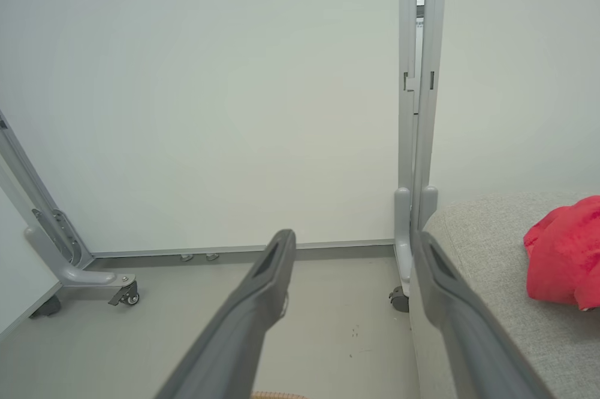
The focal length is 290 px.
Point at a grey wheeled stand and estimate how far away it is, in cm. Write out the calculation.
Position in the image: (75, 277)
Edge pixels: (33, 248), (138, 300)
Apparent size = √((138 − 33)² + (300 − 248)²) = 117 px
True size ≈ 28.6 cm
Distance = focal length × true size / apparent size = 290 × 28.6 / 117 = 70.9 cm
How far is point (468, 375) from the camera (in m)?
0.064
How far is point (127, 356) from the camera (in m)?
0.666
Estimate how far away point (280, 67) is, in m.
0.617
